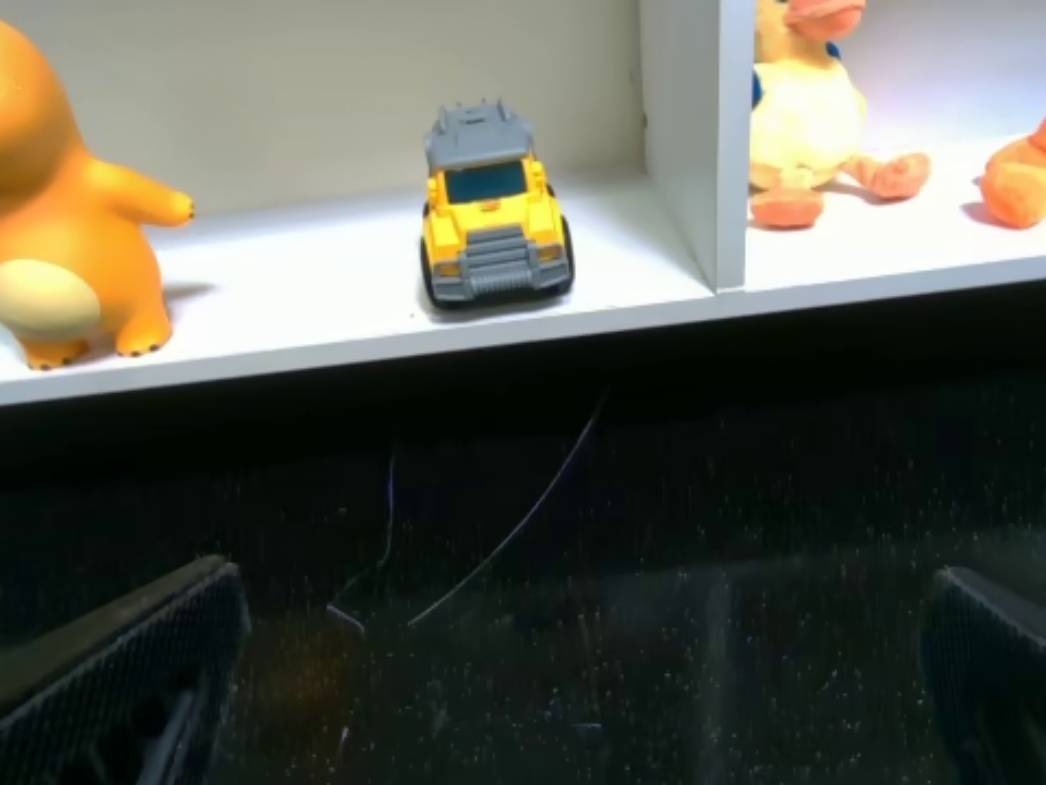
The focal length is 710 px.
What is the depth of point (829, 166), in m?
0.333
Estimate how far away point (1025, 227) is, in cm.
29.6
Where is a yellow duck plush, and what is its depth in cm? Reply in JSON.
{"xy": [811, 107], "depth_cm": 32.5}
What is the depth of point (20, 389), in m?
0.305
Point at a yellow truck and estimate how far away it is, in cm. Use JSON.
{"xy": [497, 240], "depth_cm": 27.8}
